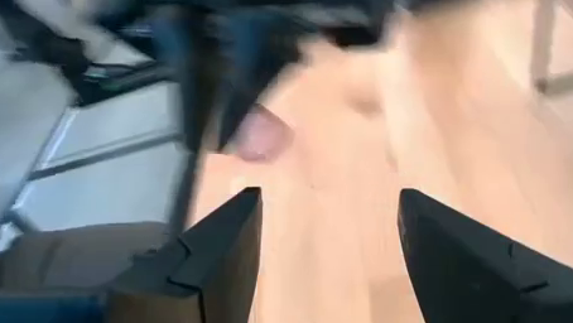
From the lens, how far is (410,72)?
495 mm

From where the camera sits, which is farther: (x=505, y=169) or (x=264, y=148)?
(x=264, y=148)

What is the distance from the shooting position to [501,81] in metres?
0.43

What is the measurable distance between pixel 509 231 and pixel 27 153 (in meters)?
2.84

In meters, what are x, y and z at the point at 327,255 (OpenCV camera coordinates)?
(0.037, 0.084, 0.375)

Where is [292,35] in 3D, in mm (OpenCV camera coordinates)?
(3, -70, 226)

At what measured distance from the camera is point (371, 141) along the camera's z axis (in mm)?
446

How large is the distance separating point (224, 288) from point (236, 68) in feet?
0.55

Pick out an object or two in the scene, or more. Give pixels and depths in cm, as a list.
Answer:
- blurred pink holder [264,138]: 49.6 cm

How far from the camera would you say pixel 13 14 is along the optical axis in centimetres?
60.7

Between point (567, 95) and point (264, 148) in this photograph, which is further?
point (264, 148)

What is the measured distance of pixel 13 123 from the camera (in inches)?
115.20

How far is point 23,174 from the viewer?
238.9 centimetres

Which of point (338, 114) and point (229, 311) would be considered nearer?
point (229, 311)

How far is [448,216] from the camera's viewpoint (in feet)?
0.29

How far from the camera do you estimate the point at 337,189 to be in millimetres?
420

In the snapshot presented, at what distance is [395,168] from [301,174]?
10.2cm

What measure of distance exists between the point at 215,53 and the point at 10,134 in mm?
3150
